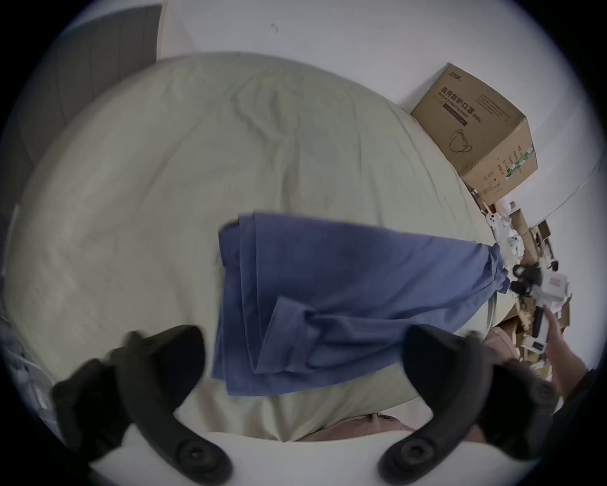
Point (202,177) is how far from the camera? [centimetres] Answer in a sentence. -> Its depth is about 16.1 centimetres.
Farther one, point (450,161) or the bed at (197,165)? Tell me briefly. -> Point (450,161), I'd say.
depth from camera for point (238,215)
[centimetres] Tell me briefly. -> Close to 15.6 centimetres.
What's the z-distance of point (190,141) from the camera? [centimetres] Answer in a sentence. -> I'd estimate 17.5 centimetres.
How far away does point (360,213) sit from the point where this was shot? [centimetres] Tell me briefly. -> Estimated at 21.0 centimetres.
